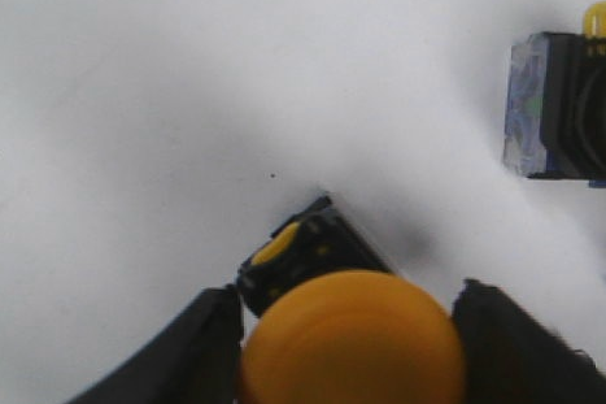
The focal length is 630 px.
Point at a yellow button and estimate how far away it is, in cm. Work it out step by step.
Position in the image: (351, 394)
Endpoints: (239, 383), (463, 383)
Span in the image = 463 - 239 = 224 px
Actual span ≈ 3.7 cm
Depth = focal length · actual span / span in the image = 630 · 3.7 / 224 = 10.4 cm
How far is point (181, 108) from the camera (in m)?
0.167
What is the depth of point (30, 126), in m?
0.163
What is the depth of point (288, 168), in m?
0.172
